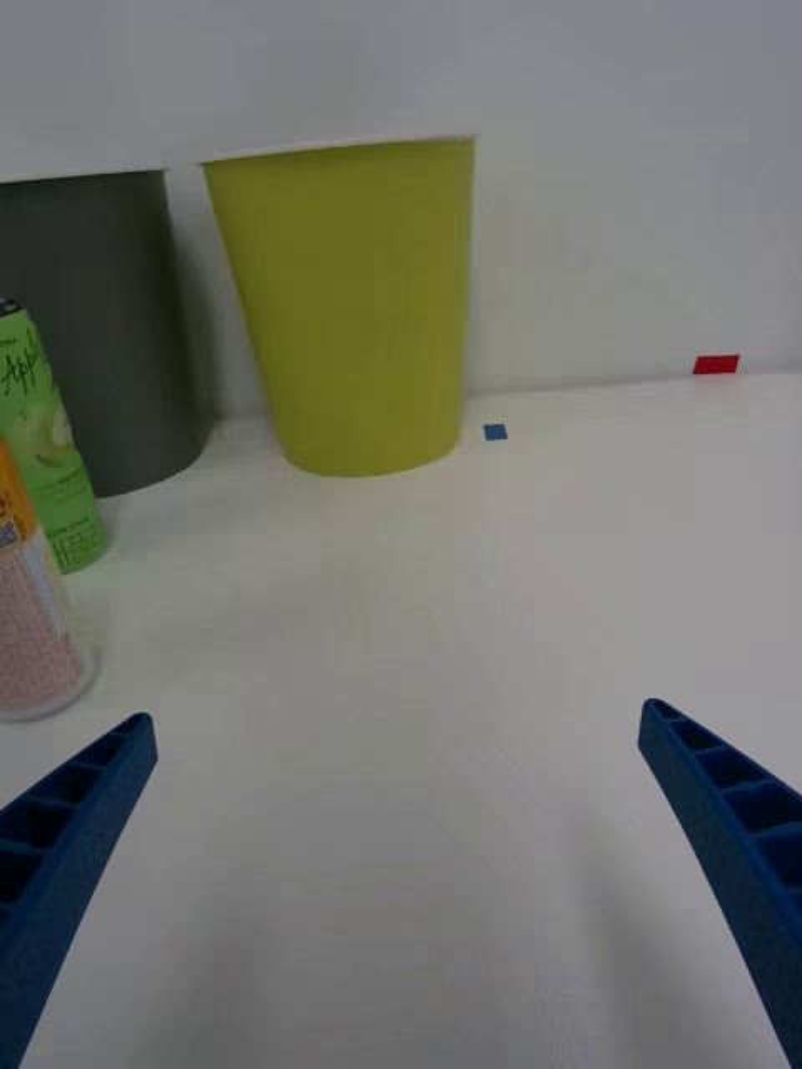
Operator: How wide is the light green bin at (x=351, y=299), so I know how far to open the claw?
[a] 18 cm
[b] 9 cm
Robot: a
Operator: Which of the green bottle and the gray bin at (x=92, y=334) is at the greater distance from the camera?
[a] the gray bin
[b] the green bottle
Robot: a
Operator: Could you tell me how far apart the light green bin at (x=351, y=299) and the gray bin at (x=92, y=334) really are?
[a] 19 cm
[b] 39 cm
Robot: a
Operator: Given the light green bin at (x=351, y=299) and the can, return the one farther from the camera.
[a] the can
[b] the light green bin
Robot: b
